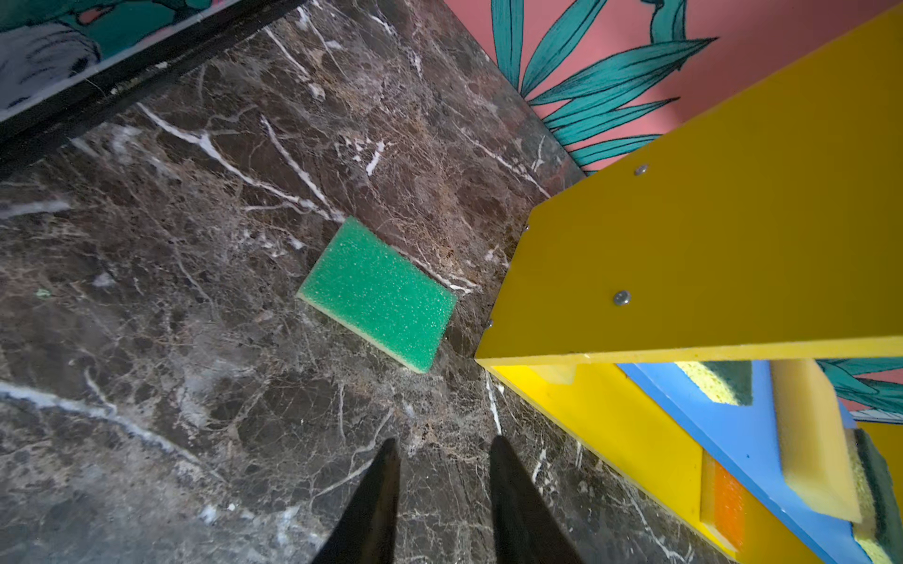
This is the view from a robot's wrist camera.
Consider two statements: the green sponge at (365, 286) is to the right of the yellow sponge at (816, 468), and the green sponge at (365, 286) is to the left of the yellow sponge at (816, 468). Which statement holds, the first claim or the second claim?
the second claim
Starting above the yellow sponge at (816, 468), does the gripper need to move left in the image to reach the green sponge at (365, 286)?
yes
